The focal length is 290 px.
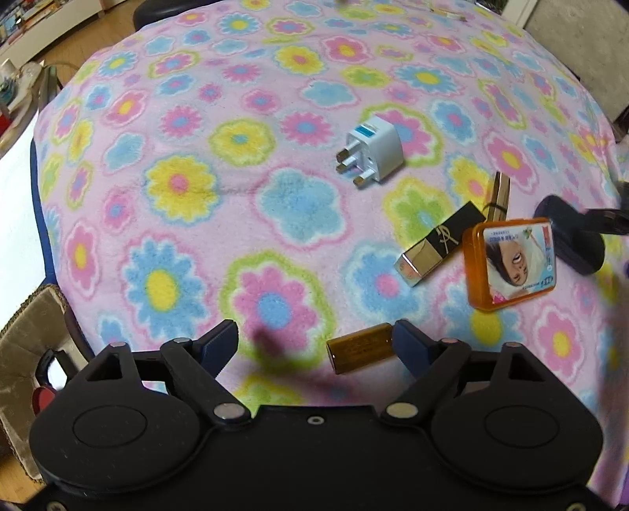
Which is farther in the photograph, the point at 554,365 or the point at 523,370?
the point at 554,365

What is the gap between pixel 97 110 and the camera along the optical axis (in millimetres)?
239

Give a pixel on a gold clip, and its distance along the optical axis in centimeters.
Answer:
(498, 195), 19.9 centimeters

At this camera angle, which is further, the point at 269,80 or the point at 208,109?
the point at 269,80

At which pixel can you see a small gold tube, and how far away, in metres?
[362, 348], 0.166 metres

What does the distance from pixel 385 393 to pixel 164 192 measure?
20.5 cm

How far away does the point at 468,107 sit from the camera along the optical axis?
0.244 meters

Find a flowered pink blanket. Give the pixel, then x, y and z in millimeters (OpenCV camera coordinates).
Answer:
(220, 118), at (-85, -121, 227)

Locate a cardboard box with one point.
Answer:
(28, 354)

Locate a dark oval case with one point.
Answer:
(572, 240)

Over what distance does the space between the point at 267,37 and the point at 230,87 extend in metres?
0.152

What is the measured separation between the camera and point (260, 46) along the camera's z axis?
0.931ft

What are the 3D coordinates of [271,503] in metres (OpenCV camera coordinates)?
(-0.008, 0.041, 0.035)

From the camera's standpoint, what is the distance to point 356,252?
19.4 cm

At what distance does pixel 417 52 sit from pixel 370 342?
1.156 feet

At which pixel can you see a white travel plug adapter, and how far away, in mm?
[372,153], 189 mm

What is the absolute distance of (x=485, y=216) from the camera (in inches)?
7.84

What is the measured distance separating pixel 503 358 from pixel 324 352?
11.2 cm

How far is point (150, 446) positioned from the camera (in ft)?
0.141

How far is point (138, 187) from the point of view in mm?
193

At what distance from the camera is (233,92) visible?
24.1cm

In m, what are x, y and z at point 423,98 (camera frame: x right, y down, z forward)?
(0.104, -0.157, 0.247)

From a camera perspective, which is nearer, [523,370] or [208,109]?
[523,370]
